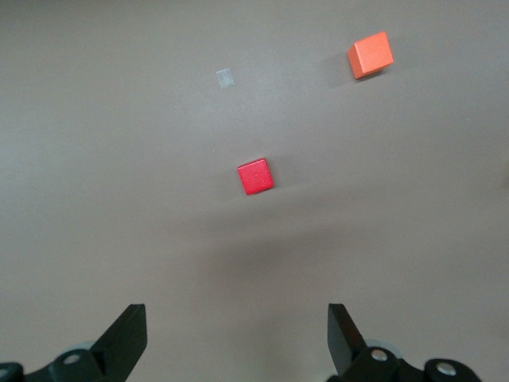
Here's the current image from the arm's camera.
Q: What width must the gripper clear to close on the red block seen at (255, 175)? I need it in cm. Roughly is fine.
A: 5 centimeters
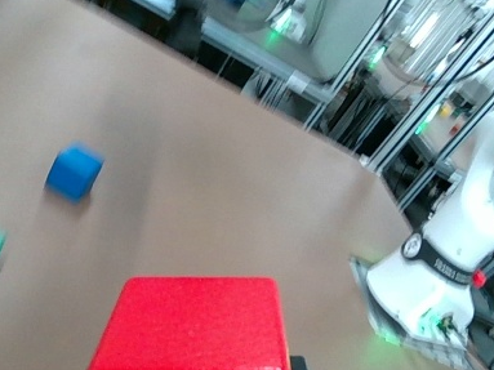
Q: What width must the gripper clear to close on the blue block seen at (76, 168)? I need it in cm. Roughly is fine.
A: 6 centimeters
